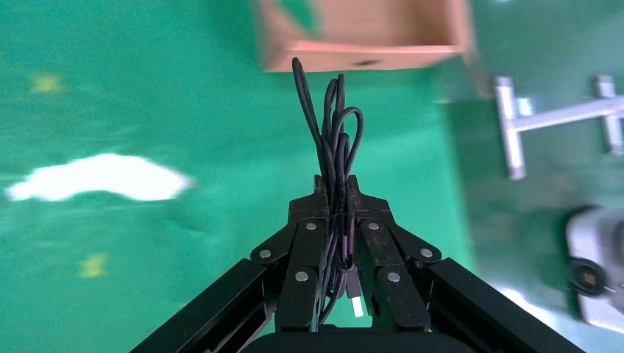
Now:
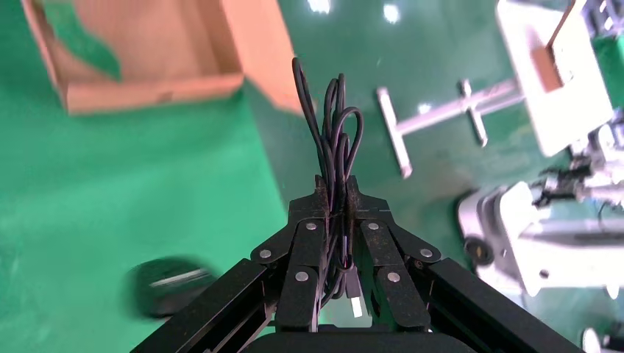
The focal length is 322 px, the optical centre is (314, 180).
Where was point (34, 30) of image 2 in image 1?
out of view
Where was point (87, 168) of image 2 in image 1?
[277, 134]
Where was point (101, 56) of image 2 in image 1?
[301, 6]
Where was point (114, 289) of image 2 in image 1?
hidden
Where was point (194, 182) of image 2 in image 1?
[375, 165]
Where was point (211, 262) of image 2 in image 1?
hidden
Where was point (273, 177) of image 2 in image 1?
[451, 170]
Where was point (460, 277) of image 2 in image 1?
on the gripper
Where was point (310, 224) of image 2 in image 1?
on the gripper
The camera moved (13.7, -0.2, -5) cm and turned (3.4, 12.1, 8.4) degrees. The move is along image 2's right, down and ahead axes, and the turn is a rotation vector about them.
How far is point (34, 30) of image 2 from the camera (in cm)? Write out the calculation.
Match in image 1: out of view, so can't triangulate
Depth by eye: about 32.3 cm
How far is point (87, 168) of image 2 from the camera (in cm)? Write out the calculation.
Match in image 1: (277, 134)
Lens distortion: small
Corrected for the turn = (277, 134) rotated by (-3.4, -12.1, -8.4) degrees = (201, 163)
Shift in x = 201 - 87 = 114 px
Pixels from centre = 201 - 314 = -113 px
Depth = (focal length * move right - pixels from centre * move ahead) / shift = (322 * 13.7 - (-113) * (-5)) / 114 = (4411.4 - 565) / 114 = 3846.4 / 114 = 33.7 cm
